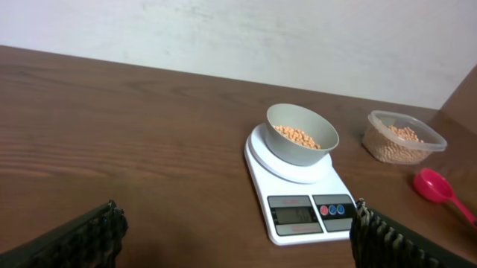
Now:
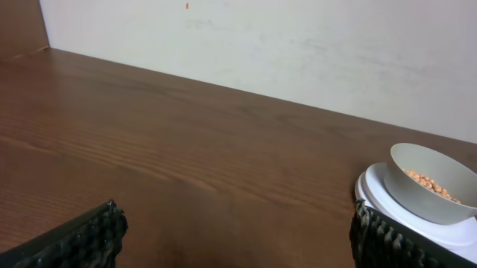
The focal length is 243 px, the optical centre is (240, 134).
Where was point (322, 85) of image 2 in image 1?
[213, 53]
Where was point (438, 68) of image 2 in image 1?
[308, 34]
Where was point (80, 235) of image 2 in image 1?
on the gripper
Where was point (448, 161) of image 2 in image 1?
[311, 115]
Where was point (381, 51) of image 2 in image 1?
[261, 19]
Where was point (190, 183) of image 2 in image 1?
[75, 175]
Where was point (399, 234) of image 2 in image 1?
on the gripper
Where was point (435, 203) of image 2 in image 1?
[299, 151]
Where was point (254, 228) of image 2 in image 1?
[151, 204]
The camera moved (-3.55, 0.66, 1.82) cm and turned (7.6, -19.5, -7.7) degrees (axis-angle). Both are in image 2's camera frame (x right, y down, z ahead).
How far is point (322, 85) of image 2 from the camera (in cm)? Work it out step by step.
In image 1: (213, 53)
Lens distortion: small
With the camera's turn undone = (213, 53) rotated by (-7.6, 19.5, 7.7) degrees = (305, 89)
Parallax in x = 305 - 322 = -17 px
Pixels from centre = 305 - 240 = 65 px
Depth = (focal length · move right - pixels from centre · move ahead) / parallax = (243 · (-3.55) - 65 · 1.82) / (-17) = (-862.65 - 118.3) / (-17) = -980.95 / (-17) = 57.7 cm
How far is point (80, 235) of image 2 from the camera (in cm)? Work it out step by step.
In image 1: it moves with the camera, so can't triangulate
Estimated depth ≈ 7.3 cm
